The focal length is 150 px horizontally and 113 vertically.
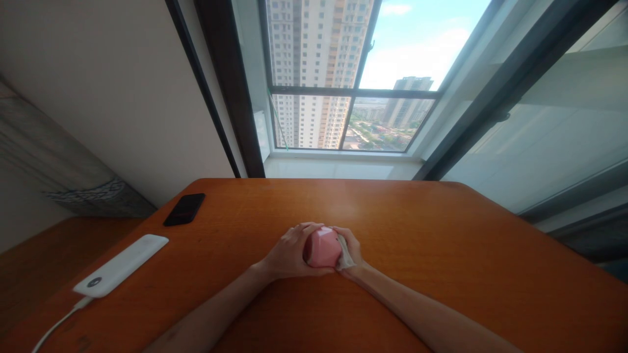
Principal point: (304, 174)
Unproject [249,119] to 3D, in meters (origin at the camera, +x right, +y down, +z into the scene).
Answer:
(-0.222, -0.293, 0.613)

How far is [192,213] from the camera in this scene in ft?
1.580

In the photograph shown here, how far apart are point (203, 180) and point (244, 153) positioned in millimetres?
276

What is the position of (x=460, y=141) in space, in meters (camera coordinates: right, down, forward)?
(0.704, -0.199, 0.681)

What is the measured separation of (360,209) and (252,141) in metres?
0.583

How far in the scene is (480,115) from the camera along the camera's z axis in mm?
600

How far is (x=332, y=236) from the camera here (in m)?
0.327

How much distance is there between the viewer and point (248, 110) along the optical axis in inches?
23.07

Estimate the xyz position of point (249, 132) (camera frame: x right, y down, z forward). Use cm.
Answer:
(-23.5, -24.0, 64.9)

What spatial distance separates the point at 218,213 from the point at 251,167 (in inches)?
13.94

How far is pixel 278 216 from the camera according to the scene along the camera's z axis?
48.9 centimetres

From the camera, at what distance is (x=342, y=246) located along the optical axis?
316mm

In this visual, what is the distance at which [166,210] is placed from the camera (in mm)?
538

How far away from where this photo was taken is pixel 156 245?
39.2 cm

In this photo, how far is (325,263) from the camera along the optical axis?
29.8 centimetres

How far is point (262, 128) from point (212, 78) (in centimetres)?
156.6

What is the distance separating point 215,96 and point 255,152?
0.314 meters
